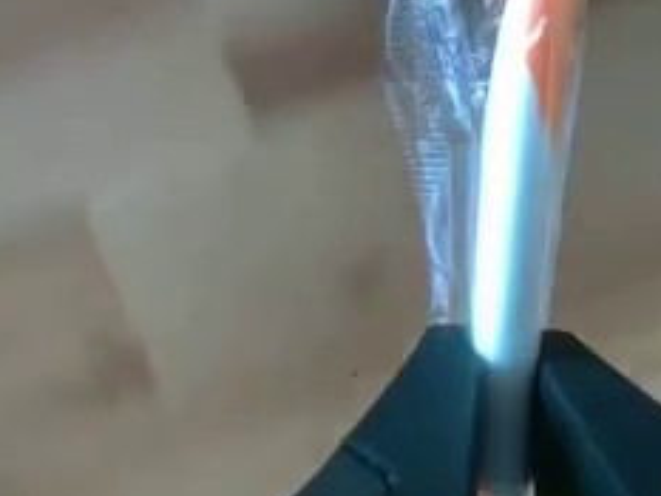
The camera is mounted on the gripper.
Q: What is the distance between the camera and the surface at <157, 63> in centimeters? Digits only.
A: 19.6
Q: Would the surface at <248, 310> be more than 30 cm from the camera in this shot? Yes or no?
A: No.
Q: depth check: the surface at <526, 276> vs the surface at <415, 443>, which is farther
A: surface at <526, 276>
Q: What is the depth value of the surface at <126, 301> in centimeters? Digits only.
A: 20.2
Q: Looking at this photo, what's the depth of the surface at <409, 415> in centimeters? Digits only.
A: 7.8
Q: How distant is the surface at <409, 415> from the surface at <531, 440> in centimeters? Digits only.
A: 1.6
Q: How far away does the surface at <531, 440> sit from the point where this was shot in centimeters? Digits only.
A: 8.8
